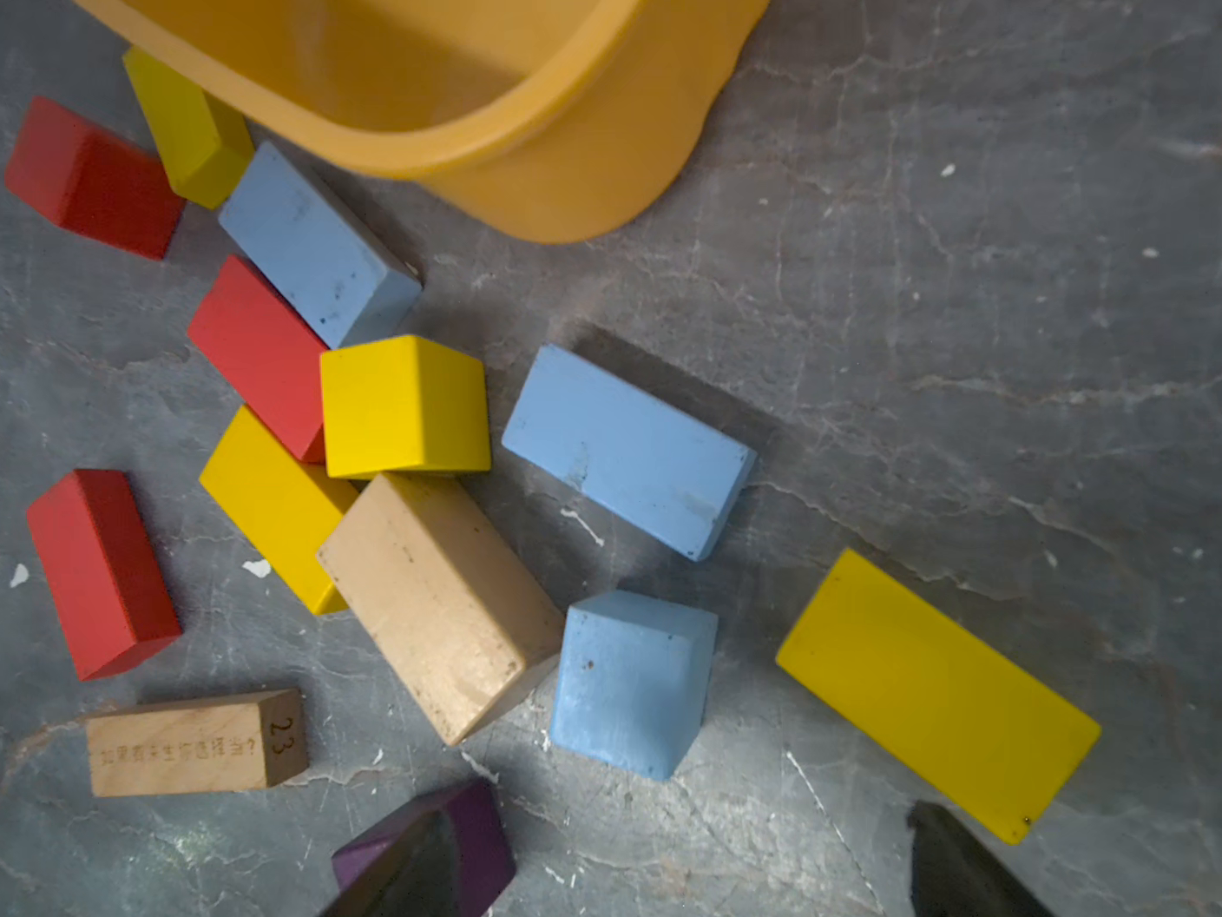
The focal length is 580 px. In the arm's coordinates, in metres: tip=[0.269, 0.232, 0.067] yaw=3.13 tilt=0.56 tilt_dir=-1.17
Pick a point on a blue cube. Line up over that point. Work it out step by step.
Blue cube: pixel (632, 452)
Where the gripper would land: (739, 722)
Error right in the image ~ -0.023 m
Error up in the image ~ 0.064 m
Image right, in the arm's axes = (cos(yaw), sin(yaw)) = (cos(3.13), sin(3.13)) = (-1.000, 0.012)
Image up, in the arm's axes = (-sin(yaw), cos(yaw)) = (-0.012, -1.000)
Move = error right * image right + error up * image up = -0.023 * (-1.000, 0.012) + 0.064 * (-0.012, -1.000) = (0.022, -0.064) m
New position = tip + move = (0.269, 0.232) + (0.022, -0.064) = (0.291, 0.168) m
Distance to move = sqrt(0.022**2 + (-0.064)**2) = 0.068 m
Lined up to begin with (within 0.02 m)? 0.068 >= 0.02, so no
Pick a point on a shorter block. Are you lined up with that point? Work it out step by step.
Shorter block: pixel (638, 651)
Where the gripper would land: (739, 722)
Error right in the image ~ -0.017 m
Error up in the image ~ 0.022 m
Image right, in the arm's axes = (cos(yaw), sin(yaw)) = (cos(3.13), sin(3.13)) = (-1.000, 0.012)
Image up, in the arm's axes = (-sin(yaw), cos(yaw)) = (-0.012, -1.000)
Move = error right * image right + error up * image up = -0.017 * (-1.000, 0.012) + 0.022 * (-0.012, -1.000) = (0.017, -0.022) m
New position = tip + move = (0.269, 0.232) + (0.017, -0.022) = (0.286, 0.210) m
Distance to move = sqrt(0.017**2 + (-0.022)**2) = 0.028 m
Lined up (within 0.02 m)? 0.028 >= 0.02, so no
